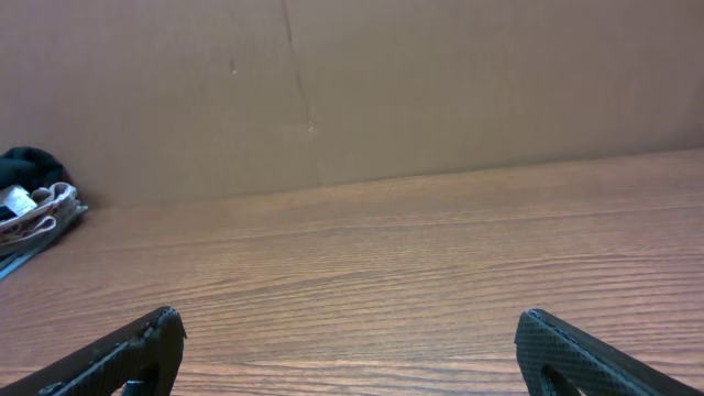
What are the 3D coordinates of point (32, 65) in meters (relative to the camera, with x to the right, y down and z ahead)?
(-0.517, -0.214, 0.578)

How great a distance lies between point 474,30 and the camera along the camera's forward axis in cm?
50.9

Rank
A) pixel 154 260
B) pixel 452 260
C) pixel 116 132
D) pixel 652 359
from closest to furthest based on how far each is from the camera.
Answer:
pixel 652 359 < pixel 452 260 < pixel 154 260 < pixel 116 132

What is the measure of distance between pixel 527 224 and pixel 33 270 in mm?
708

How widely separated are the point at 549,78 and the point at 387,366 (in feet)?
1.584

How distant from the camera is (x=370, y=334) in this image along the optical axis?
0.328m

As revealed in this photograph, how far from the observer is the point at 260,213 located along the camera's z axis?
589 mm

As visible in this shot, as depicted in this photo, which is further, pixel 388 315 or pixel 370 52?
pixel 370 52

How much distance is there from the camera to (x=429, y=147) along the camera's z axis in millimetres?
602

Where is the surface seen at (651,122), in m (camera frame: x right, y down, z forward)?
(0.478, -0.116, 0.556)

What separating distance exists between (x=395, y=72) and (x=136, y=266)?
471mm

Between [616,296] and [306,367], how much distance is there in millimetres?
287

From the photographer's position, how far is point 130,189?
686 mm

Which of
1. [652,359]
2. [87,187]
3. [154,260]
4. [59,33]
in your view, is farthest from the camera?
[87,187]

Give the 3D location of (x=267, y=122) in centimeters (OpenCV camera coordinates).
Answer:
(-13.5, -12.4, 59.8)

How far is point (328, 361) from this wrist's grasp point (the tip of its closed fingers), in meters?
0.240

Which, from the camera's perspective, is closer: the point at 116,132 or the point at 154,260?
the point at 154,260

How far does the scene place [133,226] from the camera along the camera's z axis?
24.41 inches

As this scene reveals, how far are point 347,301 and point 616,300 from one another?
0.249 m

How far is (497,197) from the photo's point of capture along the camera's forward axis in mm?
518

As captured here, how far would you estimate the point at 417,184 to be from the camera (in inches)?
23.54

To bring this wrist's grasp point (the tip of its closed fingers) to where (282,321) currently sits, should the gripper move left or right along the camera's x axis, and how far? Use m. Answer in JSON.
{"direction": "left", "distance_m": 0.067}

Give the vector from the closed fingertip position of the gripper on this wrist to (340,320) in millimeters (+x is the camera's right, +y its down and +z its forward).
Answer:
(-8, 87, 254)

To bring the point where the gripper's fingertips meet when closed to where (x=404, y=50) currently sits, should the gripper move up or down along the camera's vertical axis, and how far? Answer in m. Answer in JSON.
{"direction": "up", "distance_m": 0.252}

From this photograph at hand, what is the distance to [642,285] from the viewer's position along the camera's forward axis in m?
0.329

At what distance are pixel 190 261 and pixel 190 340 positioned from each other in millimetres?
158

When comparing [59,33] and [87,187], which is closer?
[59,33]
